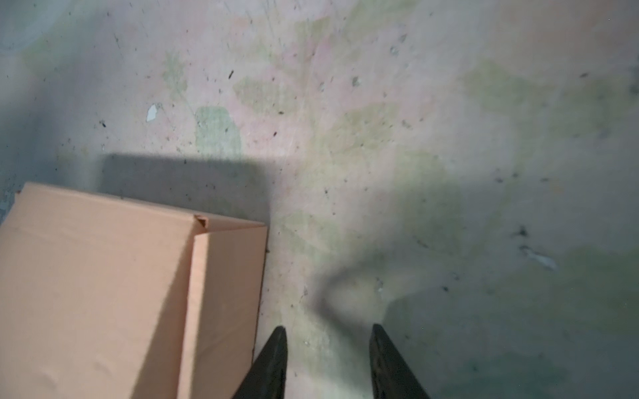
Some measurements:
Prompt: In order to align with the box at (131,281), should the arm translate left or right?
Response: Left for the box.

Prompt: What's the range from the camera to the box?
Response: Somewhere near 89 millimeters.

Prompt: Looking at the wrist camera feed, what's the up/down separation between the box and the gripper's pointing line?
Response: Approximately 23 millimeters up.

